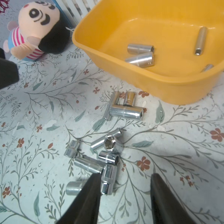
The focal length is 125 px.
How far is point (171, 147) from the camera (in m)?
0.152
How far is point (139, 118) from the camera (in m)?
0.170
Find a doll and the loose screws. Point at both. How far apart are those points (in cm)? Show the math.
Doll: at (38, 35), depth ~ 28.4 cm
Loose screws: at (125, 112), depth ~ 17.8 cm
Gap in the image plane ~ 25.3 cm
Depth gap = 28.4 - 17.8 = 10.6 cm
Distance = sqrt(gap in the image plane**2 + depth gap**2) = sqrt(25.3**2 + 10.6**2) = 27.4 cm
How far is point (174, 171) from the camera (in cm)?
14.0
